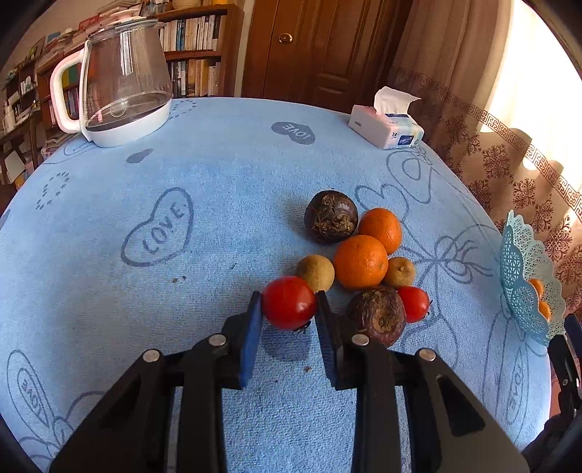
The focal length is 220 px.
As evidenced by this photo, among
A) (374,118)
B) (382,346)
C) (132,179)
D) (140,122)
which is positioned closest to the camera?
(382,346)

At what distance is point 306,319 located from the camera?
109 mm

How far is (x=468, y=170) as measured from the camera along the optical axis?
1.935ft

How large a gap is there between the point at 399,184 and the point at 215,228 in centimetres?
22.9

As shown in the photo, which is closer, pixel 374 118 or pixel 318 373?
pixel 318 373

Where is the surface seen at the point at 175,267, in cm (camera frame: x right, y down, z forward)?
(-7.8, 1.9, 14.0)

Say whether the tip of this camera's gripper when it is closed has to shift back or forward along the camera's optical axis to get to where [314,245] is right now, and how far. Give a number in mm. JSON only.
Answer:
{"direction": "forward", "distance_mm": 43}

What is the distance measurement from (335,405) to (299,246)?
11.6 centimetres

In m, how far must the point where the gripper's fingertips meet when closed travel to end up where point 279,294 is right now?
0.02

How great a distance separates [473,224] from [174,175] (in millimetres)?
389

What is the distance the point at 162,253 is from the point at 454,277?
26.3cm

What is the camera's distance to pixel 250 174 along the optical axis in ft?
0.70

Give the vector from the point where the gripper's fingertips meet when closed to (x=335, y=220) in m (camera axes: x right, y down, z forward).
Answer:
(0.034, -0.049, 0.028)

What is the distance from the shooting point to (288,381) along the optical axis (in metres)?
0.11

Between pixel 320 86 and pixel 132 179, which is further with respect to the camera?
pixel 320 86

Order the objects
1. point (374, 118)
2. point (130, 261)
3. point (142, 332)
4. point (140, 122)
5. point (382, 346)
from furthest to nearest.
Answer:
1. point (374, 118)
2. point (140, 122)
3. point (130, 261)
4. point (142, 332)
5. point (382, 346)

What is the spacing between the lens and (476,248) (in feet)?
0.71

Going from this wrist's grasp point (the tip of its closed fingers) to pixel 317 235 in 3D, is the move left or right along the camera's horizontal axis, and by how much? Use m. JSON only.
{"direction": "right", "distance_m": 0.022}

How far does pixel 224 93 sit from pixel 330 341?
1.20 metres

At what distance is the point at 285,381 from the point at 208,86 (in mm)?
1243

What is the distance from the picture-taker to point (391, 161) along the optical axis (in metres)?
0.30

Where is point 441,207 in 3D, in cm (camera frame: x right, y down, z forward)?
(20.9, -4.4, 25.0)

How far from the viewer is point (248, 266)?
152mm

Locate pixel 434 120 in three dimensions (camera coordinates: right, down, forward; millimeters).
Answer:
(658, -538, 743)

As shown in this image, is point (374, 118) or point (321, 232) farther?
point (374, 118)

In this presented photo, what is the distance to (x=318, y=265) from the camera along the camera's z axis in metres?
0.14

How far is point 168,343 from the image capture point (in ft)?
0.35
